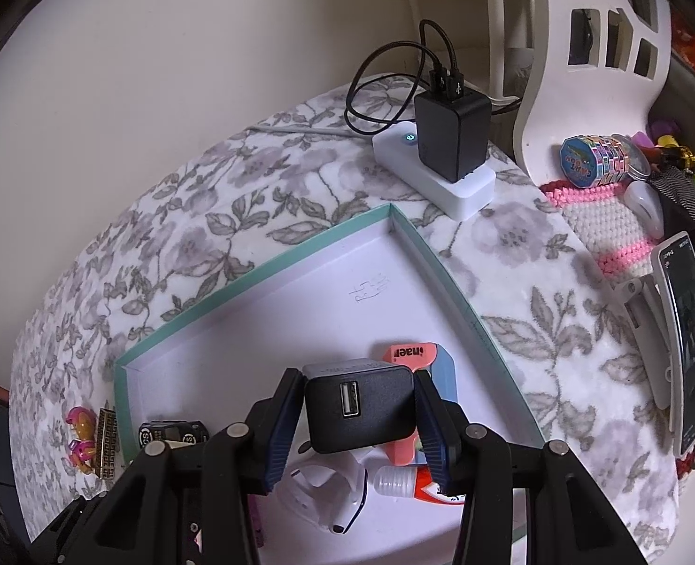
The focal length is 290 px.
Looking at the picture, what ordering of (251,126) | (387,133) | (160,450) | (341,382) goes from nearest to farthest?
(160,450)
(341,382)
(387,133)
(251,126)

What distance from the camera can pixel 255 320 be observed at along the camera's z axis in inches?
8.33

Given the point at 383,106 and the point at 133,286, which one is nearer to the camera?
the point at 133,286

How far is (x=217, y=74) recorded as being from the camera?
0.314m

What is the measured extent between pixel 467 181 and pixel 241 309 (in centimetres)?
20.1

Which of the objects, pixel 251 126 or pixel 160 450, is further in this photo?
pixel 251 126

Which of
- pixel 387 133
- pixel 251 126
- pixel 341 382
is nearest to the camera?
pixel 341 382

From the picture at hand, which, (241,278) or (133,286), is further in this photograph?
(133,286)

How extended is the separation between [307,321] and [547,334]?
167 millimetres

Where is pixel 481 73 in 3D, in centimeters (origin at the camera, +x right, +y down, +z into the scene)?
(20.3, -32.9, 32.7)

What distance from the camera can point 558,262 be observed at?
176mm

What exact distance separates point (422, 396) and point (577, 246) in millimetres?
193

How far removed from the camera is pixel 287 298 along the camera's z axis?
213 millimetres

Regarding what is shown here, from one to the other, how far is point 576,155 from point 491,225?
13.8cm

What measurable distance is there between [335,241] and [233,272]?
0.332 feet

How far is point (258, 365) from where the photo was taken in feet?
0.637

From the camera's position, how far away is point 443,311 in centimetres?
18.0

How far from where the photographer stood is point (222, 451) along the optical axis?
0.206 ft

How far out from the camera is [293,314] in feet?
0.676

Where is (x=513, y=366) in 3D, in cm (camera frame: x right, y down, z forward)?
(10.4, 5.1, 15.4)

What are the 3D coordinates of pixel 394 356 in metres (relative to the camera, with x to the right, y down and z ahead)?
(0.026, 0.040, 0.154)

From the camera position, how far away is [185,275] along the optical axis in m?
0.255

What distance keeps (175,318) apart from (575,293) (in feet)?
0.998
